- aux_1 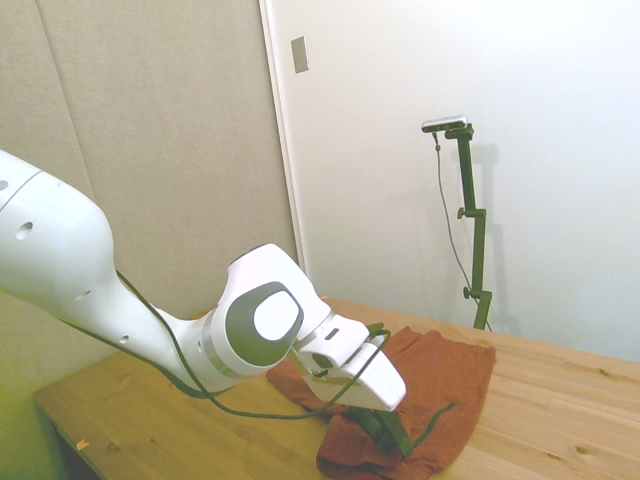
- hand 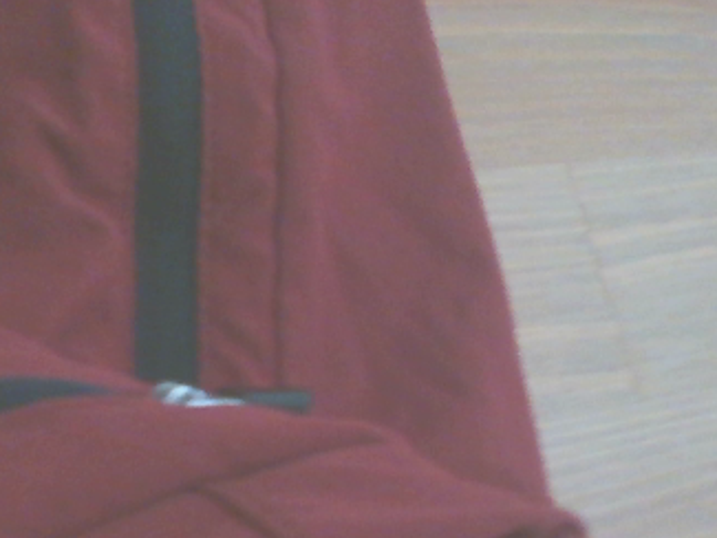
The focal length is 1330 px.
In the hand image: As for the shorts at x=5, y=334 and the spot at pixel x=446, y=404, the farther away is the spot at pixel x=446, y=404.
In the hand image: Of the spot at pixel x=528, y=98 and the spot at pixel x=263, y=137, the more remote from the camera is the spot at pixel x=528, y=98.
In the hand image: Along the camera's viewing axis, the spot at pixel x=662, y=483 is 23.9 centimeters out.
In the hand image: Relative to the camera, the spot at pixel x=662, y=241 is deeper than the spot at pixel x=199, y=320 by 5.3 centimeters.
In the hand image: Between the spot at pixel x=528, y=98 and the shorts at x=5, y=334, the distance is 11.6 centimeters.
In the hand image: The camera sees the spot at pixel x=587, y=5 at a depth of 27.6 centimeters.
